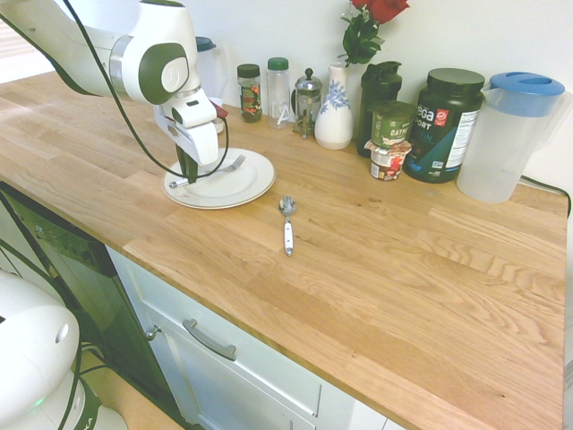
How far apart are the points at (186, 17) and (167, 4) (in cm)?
3.4
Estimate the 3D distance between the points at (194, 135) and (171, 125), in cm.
10.7
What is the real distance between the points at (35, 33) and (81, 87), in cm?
9.8
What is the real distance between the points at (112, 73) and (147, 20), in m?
0.094
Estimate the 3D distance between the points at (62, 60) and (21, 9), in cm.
10.5
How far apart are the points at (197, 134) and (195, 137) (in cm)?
0.6
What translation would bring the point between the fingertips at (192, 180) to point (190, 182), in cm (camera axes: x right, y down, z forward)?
-0.1, 0.5, -1.2
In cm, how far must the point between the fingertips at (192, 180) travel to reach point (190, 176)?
2.7
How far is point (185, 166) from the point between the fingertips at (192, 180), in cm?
4.9
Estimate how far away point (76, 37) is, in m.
0.494
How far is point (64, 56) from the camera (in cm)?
48.9
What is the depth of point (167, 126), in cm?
70.2
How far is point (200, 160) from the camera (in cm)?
64.1
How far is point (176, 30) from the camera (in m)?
0.535
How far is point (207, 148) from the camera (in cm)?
63.2
